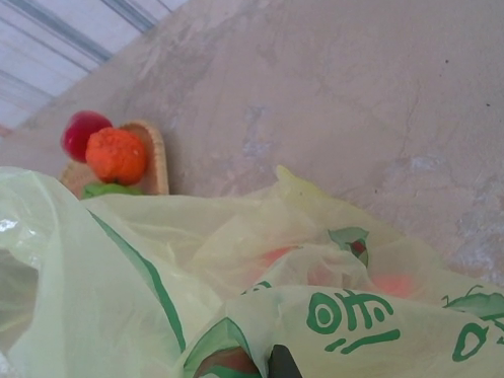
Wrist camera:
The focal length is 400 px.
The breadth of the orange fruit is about 6.0 centimeters.
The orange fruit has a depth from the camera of 40.0 centimeters.
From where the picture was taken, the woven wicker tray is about 50.8 centimeters away.
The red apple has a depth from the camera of 41.9 centimeters.
